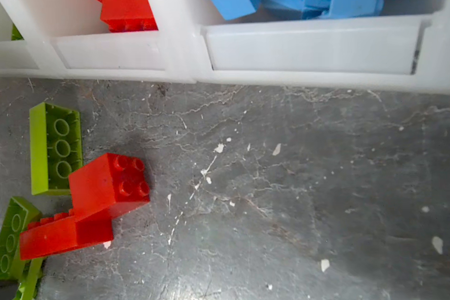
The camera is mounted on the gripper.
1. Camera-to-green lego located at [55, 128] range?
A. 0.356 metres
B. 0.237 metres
B. 0.237 metres
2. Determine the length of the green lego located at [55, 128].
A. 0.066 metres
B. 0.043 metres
A. 0.066 metres
